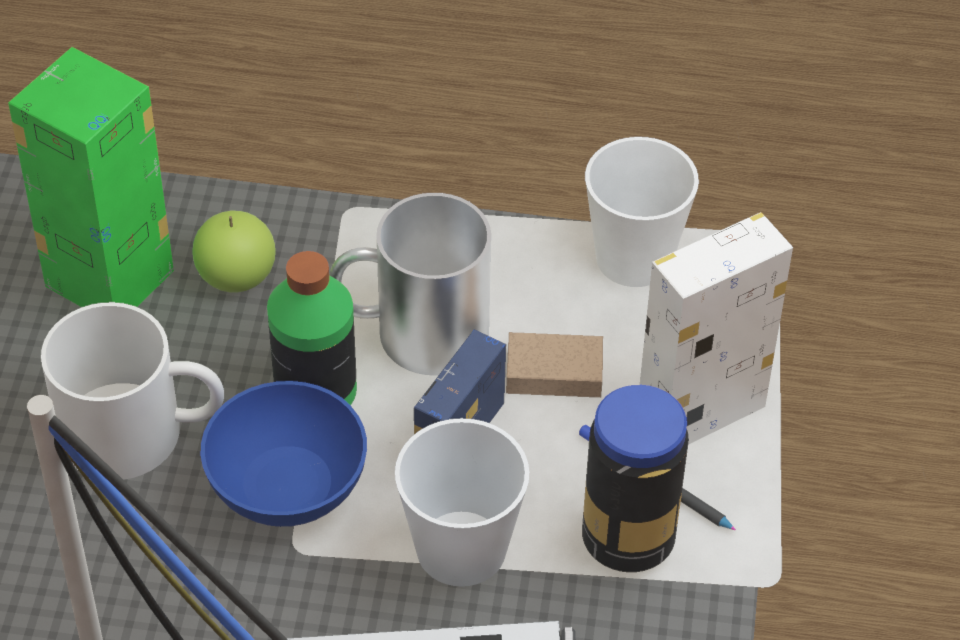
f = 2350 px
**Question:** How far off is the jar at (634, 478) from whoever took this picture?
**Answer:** Approx. 1.56 m

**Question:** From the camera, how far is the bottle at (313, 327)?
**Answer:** Approx. 1.66 m

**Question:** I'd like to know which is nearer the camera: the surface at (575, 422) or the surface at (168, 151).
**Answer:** The surface at (575, 422)

